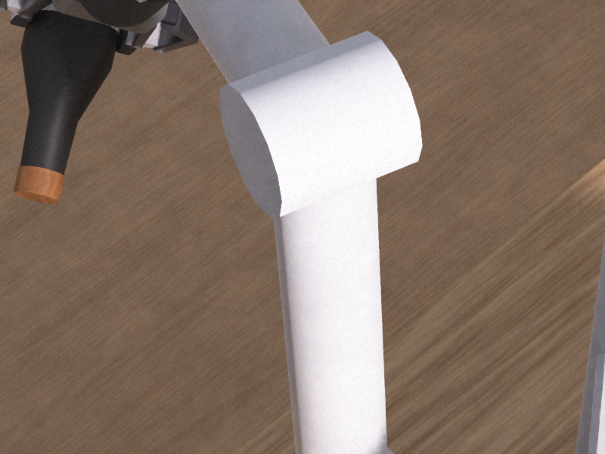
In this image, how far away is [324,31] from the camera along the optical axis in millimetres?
2574

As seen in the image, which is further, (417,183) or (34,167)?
(417,183)

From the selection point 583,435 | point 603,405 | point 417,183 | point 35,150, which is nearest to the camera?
point 603,405

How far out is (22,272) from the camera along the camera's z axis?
2.35 metres

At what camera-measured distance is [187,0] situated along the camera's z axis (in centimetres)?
105.6

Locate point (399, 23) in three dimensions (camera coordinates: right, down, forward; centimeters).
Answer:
(11.7, -24.6, 258.0)

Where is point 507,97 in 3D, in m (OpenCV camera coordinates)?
(0.240, -0.151, 2.498)

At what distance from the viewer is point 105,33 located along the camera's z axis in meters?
1.37

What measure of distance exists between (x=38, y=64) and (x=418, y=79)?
120.2 centimetres

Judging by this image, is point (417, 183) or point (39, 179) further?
point (417, 183)

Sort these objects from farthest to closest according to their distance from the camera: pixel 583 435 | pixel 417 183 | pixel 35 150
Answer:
pixel 417 183 > pixel 35 150 > pixel 583 435

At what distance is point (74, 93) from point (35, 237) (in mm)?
1037

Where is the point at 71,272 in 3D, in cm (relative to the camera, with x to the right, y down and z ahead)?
(-25.4, 5.0, 235.0)

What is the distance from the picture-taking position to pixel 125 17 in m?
1.23

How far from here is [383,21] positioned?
2.58m

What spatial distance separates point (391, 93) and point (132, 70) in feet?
5.29

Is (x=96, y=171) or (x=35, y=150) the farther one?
(x=96, y=171)

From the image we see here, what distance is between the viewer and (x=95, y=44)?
53.62 inches

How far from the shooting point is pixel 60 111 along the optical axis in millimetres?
1361

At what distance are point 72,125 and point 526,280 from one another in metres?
0.32

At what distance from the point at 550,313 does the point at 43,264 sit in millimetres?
1050

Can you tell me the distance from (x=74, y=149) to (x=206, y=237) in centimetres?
20.5

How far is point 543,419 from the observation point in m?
1.36
